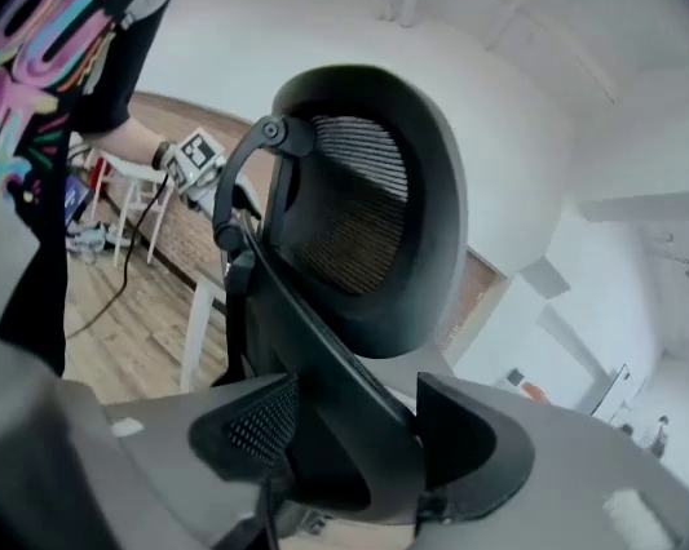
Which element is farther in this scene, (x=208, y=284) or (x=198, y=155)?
(x=208, y=284)

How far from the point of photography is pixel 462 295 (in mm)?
1255

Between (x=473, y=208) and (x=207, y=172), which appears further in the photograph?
(x=473, y=208)

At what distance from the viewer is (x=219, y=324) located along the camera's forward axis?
53.06 inches

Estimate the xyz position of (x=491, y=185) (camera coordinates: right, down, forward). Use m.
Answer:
(0.941, -0.592, 1.002)

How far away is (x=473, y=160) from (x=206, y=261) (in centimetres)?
208.4

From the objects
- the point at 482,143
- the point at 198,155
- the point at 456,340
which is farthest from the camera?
the point at 456,340

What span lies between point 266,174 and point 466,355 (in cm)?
191.9

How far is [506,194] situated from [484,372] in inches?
49.19

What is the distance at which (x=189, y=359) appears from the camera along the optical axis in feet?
2.226

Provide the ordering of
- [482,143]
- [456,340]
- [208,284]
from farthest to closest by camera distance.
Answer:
[456,340], [482,143], [208,284]

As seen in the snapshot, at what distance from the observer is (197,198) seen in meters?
0.287

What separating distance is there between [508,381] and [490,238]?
1.230 metres

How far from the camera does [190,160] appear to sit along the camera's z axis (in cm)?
25.1

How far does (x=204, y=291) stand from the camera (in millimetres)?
611

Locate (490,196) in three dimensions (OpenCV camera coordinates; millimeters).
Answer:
(928, -512, 1014)

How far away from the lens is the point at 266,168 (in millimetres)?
1319

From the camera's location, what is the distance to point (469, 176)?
1.020 metres

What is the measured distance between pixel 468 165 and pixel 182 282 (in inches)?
93.32

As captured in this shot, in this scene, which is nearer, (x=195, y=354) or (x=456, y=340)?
(x=195, y=354)

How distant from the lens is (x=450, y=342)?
131.4 cm

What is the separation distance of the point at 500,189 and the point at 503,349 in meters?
1.100

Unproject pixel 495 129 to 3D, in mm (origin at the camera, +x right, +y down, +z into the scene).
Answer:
(1014, -1013, 932)
